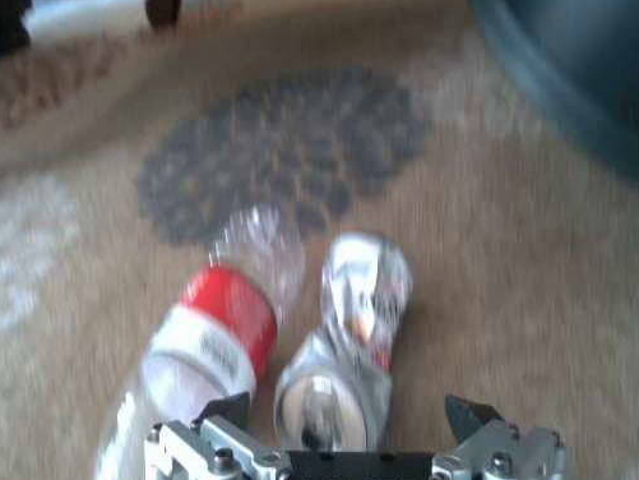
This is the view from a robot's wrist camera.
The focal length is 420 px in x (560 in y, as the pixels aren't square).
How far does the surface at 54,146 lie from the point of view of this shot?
roughly 65.6 centimetres
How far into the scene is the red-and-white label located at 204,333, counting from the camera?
roughly 22.5 centimetres
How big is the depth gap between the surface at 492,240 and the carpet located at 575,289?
roughly 4.8 centimetres
